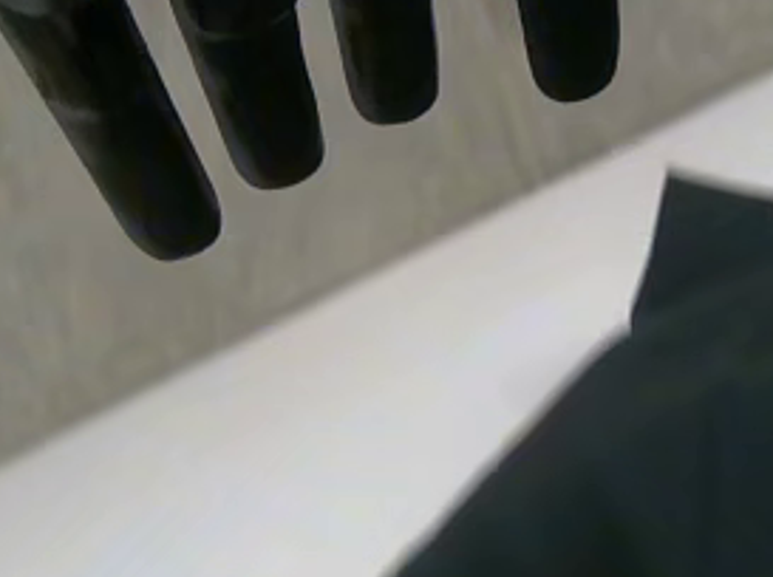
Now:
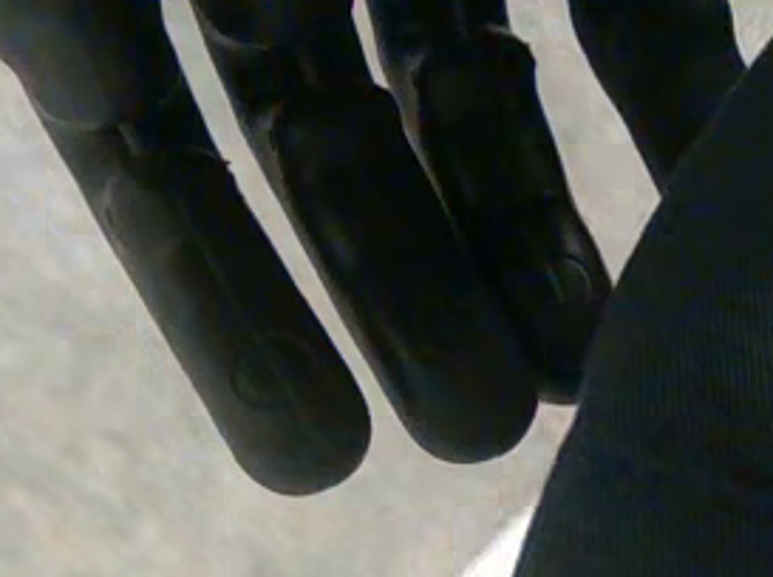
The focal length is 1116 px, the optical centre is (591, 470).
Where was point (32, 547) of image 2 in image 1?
out of view
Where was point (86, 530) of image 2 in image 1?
[8, 75]
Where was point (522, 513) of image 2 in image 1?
[464, 226]
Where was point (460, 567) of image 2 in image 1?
[385, 257]
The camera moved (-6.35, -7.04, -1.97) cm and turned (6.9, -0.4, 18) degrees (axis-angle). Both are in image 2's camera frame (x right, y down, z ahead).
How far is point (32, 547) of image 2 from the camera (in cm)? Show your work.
In image 1: out of view, so can't triangulate
Depth ≈ 63.1 cm
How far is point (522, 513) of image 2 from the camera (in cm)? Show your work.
In image 1: (464, 226)
Lens distortion: small
Without the rotation = (464, 226) rotated by (-6.9, 0.4, -18) degrees = (427, 411)
Shift in y = 411 - 513 = -102 px
Pixels from centre = 411 - 470 = -59 px
Depth = (focal length × move down - pixels from centre × move ahead) / shift = (1116 × (-7.04) - (-59) × (-1.97)) / (-102) = (-7856.64 - 116.23) / (-102) = -7972.87 / (-102) = 78.2 cm
